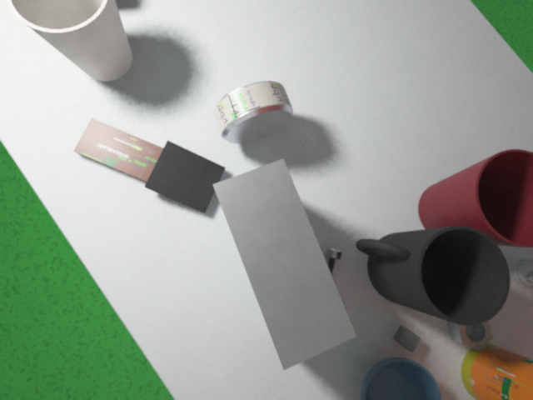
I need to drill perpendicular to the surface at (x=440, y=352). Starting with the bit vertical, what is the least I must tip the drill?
0 degrees.
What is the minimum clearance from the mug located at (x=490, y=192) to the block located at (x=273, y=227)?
0.15 meters.
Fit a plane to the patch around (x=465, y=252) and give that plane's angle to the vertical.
0 degrees.
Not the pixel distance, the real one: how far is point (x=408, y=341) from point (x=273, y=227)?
0.22 meters.
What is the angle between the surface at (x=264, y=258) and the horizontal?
0 degrees.
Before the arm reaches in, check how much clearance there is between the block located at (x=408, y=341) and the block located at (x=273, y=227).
0.09 meters.
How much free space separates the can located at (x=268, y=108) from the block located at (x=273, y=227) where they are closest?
0.06 meters.
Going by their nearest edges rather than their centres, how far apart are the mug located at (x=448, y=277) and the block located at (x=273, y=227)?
0.05 meters.
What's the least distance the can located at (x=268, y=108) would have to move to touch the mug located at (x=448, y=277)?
0.15 meters.
